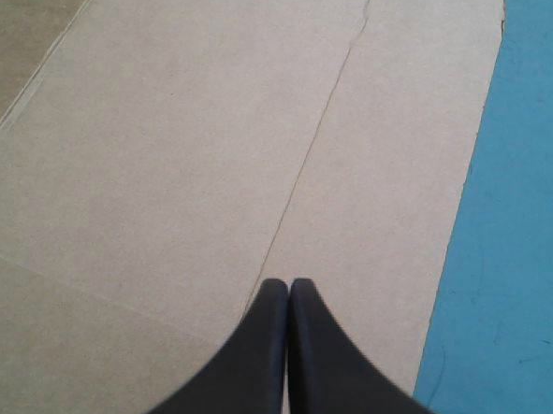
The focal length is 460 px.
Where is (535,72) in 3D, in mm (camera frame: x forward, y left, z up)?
(318, -179, 93)

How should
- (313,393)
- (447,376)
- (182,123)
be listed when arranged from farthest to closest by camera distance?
(182,123), (447,376), (313,393)

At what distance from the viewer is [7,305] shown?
10.31 inches

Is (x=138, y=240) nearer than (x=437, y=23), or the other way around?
(x=138, y=240)

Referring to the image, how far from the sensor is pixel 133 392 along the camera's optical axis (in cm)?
24.7

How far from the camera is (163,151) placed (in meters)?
0.296

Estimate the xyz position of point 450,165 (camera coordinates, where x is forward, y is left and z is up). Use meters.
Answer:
(0.293, -0.111, 0.026)

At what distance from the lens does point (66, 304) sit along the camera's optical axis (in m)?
0.262

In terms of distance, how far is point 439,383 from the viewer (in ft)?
0.818

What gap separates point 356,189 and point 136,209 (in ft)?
0.445

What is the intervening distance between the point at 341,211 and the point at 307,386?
0.696 ft

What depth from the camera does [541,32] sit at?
1.082ft

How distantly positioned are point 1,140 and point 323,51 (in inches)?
8.69

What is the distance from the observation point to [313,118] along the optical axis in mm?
306

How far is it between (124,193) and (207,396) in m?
0.233

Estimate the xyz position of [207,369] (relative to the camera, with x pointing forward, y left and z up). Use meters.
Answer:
(0.079, 0.012, -0.027)

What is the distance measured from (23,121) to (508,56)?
0.331 meters

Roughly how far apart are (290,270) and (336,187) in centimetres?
6.0

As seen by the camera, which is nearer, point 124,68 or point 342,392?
point 342,392

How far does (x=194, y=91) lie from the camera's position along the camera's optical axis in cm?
31.2

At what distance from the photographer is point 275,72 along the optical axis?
12.53 inches

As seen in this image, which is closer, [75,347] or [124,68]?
[75,347]

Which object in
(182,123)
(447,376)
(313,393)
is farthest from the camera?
(182,123)
